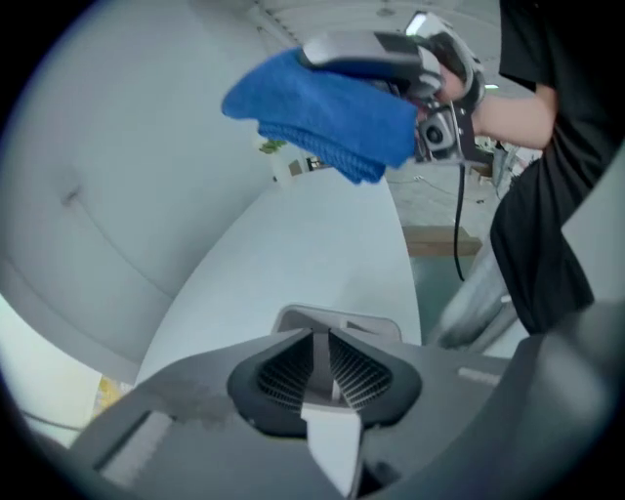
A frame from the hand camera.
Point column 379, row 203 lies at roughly 0.406 m from the camera.
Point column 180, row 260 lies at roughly 0.460 m from the camera.
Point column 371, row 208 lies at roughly 0.396 m from the camera.
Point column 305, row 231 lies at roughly 0.393 m from the camera.
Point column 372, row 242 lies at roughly 0.306 m from the camera.
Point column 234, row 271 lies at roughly 0.356 m from the camera.
